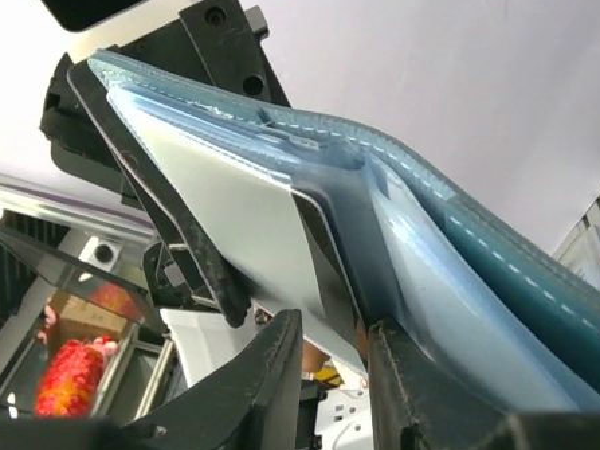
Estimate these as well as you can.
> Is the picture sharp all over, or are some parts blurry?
Some parts are blurry, including the dark gripper fingers at the bottom edge.
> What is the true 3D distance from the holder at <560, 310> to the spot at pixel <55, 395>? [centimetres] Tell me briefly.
Straight line: 408.2 cm.
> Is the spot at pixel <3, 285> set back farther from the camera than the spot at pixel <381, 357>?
yes
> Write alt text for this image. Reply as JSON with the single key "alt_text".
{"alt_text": "Close-up from a gripper's camera of a blue-green stitched holder with clear plastic sleeves and a white card, with black robot parts around it"}
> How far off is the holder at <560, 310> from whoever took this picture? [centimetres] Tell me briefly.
Looks like 9.6 cm.
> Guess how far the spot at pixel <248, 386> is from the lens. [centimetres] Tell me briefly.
It's about 9.2 cm away.
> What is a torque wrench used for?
It is used to tighten a bolt or nut to a specific torque.
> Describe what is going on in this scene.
A stitched blue-green holder with clear plastic sleeves fills much of the view, with a white card in it, close to the dark fingers of a gripper. Black mechanical parts are next to it on the left. A bright red patterned object and a cardboard box are in the background at the lower left.
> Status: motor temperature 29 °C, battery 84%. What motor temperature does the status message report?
29 °C
